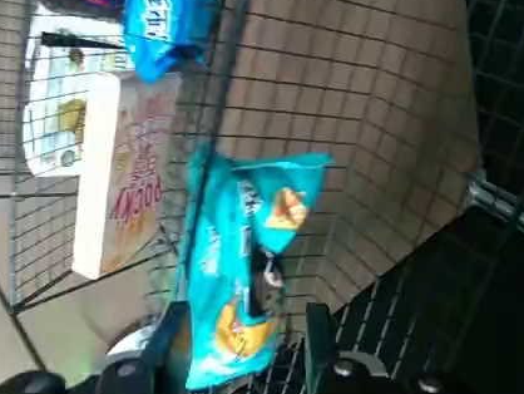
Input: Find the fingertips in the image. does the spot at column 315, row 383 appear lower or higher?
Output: lower
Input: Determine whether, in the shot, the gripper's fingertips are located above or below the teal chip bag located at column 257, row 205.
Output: below
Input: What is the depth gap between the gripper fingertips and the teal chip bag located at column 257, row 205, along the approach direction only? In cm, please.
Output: 3.6
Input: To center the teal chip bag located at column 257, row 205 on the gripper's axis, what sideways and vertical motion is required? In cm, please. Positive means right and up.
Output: 0.1, 3.1
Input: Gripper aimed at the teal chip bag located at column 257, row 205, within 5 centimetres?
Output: yes
